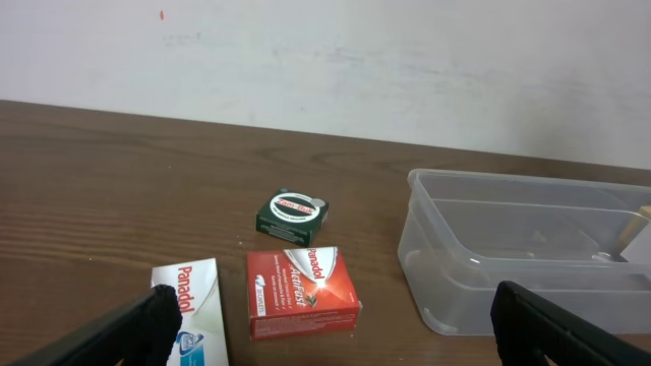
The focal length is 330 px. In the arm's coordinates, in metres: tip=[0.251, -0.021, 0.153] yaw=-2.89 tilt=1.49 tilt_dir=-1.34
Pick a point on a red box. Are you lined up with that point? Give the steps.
Red box: pixel (303, 303)
Where the gripper would land if lowered straight down: below the picture
Offset right in the picture: about 0.004 m
Offset up in the picture: about 0.111 m
Picture right, in the arm's axes = (cos(yaw), sin(yaw)) = (cos(-2.89), sin(-2.89)) = (-0.969, -0.249)
Picture up, in the arm's axes = (-sin(yaw), cos(yaw)) = (0.249, -0.969)
Move = offset right * picture right + offset up * picture up = 0.004 * (-0.969, -0.249) + 0.111 * (0.249, -0.969) = (0.024, -0.109) m
New position = tip + move = (0.251, -0.021) + (0.024, -0.109) = (0.275, -0.130) m
Distance to move = sqrt(0.024^2 + (-0.109)^2) = 0.112 m
Lined up (within 0.02 m)? 0.112 >= 0.02, so no
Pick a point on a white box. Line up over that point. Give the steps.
White box: pixel (199, 345)
Where the gripper would land if lowered straight down: below the picture
Offset right in the picture: about -0.064 m
Offset up in the picture: about 0.070 m
Picture right, in the arm's axes = (cos(yaw), sin(yaw)) = (cos(-2.89), sin(-2.89)) = (-0.969, -0.249)
Picture up, in the arm's axes = (-sin(yaw), cos(yaw)) = (0.249, -0.969)
Move = offset right * picture right + offset up * picture up = -0.064 * (-0.969, -0.249) + 0.070 * (0.249, -0.969) = (0.079, -0.052) m
New position = tip + move = (0.251, -0.021) + (0.079, -0.052) = (0.330, -0.073) m
Distance to move = sqrt(0.079^2 + (-0.052)^2) = 0.095 m
Lined up already (within 0.02 m)? 0.095 >= 0.02, so no
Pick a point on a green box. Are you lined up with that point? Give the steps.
Green box: pixel (290, 218)
Where the gripper would land if lowered straight down: below the picture
Offset right in the picture: about -0.017 m
Offset up in the picture: about 0.223 m
Picture right, in the arm's axes = (cos(yaw), sin(yaw)) = (cos(-2.89), sin(-2.89)) = (-0.969, -0.249)
Picture up, in the arm's axes = (-sin(yaw), cos(yaw)) = (0.249, -0.969)
Move = offset right * picture right + offset up * picture up = -0.017 * (-0.969, -0.249) + 0.223 * (0.249, -0.969) = (0.072, -0.212) m
New position = tip + move = (0.251, -0.021) + (0.072, -0.212) = (0.323, -0.233) m
Distance to move = sqrt(0.072^2 + (-0.212)^2) = 0.224 m
Lined up (within 0.02 m)? 0.224 >= 0.02, so no
